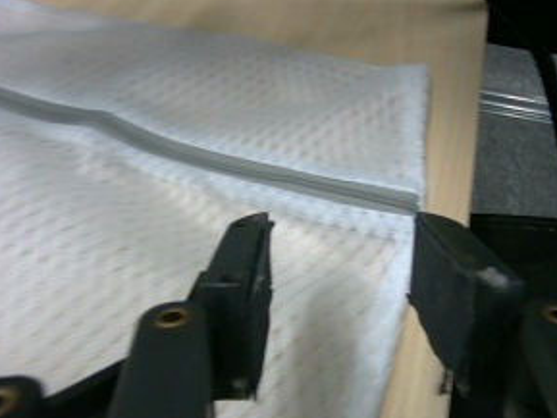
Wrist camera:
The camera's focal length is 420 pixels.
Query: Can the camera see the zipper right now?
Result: yes
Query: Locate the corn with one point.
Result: no corn visible
